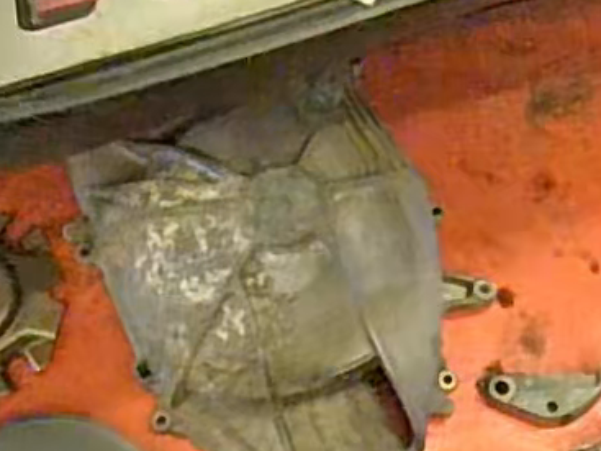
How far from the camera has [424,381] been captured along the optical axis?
1.900 ft

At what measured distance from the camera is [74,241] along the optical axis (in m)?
0.647

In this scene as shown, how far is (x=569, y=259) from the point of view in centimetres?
66.5

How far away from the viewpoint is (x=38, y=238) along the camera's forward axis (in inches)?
25.58

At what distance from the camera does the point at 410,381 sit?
22.48 inches

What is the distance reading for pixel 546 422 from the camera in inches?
23.72

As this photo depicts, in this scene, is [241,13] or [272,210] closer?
[241,13]

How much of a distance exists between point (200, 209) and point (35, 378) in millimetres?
160

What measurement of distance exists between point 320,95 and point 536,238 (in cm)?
18.5

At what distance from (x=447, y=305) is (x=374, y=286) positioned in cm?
8.7

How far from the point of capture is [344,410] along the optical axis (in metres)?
0.597

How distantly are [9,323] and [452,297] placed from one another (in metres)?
0.293

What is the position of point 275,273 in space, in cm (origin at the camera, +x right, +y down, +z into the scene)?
(-1.4, 2.8, 55.5)

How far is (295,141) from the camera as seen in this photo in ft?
1.935

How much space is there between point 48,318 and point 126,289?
0.214 ft

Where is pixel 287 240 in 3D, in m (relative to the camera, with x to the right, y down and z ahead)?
(-0.008, 0.009, 0.559)

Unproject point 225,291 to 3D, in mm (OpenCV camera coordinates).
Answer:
(-44, 38, 558)

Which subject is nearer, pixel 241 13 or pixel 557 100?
pixel 241 13

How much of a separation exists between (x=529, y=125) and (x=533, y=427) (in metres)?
0.225

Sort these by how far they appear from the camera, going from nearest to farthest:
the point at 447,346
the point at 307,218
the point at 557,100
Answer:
the point at 307,218, the point at 447,346, the point at 557,100

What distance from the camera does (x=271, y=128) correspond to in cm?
60.2

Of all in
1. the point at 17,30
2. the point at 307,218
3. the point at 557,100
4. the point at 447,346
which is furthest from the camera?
the point at 557,100

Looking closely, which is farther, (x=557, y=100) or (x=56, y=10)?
(x=557, y=100)
